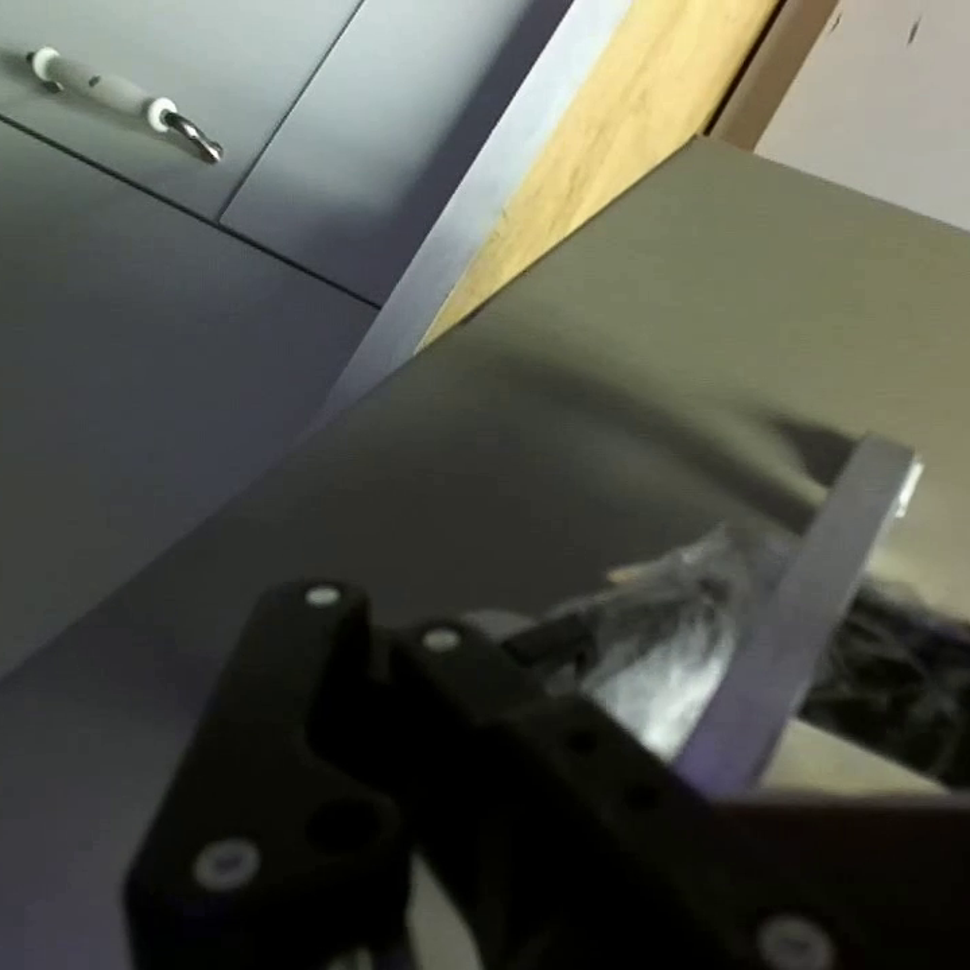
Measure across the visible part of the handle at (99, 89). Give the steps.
Real size ≈ 12.0 cm
Opposite edges: (27, 56), (217, 143)
Apparent size = √((217 − 27)² + (143 − 56)²) = 209 px
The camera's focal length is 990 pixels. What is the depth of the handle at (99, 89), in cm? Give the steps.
Distance from the camera = focal length × real size ÷ apparent size = 990 × 12.0 ÷ 209 = 56.8 cm
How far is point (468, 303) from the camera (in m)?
0.484
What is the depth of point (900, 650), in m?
0.137
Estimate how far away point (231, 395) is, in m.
0.488
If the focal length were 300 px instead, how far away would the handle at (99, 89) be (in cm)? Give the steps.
Distance from the camera = focal length × real size ÷ apparent size = 300 × 12.0 ÷ 209 = 17.2 cm
